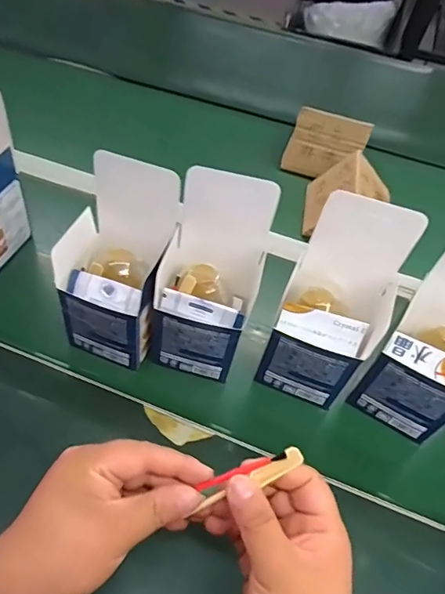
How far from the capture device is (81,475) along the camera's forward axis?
0.878 feet

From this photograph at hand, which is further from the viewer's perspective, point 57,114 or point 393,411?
point 57,114

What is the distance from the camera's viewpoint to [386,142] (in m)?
0.888

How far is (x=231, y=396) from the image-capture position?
48.2 cm

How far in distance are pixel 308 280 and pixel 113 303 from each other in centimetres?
18.8

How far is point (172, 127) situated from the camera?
96.3 centimetres

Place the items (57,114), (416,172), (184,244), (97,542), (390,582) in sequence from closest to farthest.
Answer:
1. (97,542)
2. (390,582)
3. (184,244)
4. (416,172)
5. (57,114)

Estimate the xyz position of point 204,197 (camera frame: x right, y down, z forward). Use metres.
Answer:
(-0.018, -0.086, 0.419)

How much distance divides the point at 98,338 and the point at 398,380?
0.279 metres

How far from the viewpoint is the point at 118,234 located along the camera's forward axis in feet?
1.497

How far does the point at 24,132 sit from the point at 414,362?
97.8cm

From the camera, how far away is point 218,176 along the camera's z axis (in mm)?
402

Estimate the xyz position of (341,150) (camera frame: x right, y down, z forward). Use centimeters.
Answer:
(16.1, -20.2, 69.6)

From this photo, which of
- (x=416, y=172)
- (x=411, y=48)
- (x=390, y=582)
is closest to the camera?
(x=390, y=582)

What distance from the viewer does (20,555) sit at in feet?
0.801

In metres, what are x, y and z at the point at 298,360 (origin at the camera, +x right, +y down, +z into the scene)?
(0.068, 0.059, 0.432)

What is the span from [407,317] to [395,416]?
0.317ft

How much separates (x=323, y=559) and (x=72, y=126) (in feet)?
3.243

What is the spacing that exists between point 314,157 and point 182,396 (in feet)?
1.364

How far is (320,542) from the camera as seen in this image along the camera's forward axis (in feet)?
0.902

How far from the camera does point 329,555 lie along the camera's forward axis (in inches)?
10.69

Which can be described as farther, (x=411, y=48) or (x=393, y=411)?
(x=411, y=48)

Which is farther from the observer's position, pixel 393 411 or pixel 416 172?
pixel 416 172
